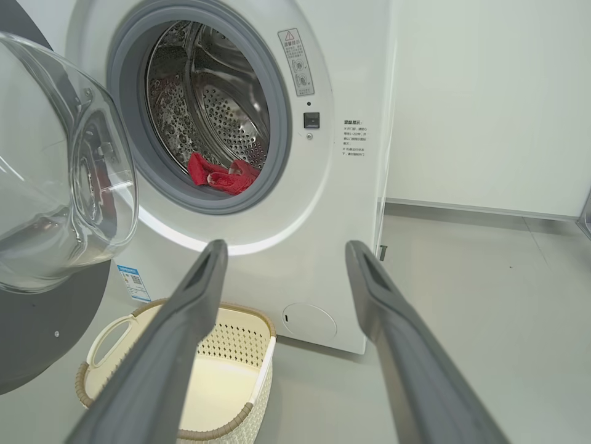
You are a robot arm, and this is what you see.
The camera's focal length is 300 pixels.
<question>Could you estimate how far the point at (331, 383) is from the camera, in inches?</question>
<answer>Around 21.4in</answer>
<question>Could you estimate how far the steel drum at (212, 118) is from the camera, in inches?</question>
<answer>Around 33.9in</answer>
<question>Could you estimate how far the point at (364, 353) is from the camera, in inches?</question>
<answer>Around 22.7in</answer>
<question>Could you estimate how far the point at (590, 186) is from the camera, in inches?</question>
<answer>Around 34.6in</answer>
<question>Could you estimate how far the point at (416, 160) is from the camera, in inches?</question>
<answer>Around 38.9in</answer>
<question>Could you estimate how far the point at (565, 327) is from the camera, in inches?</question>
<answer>Around 25.5in</answer>
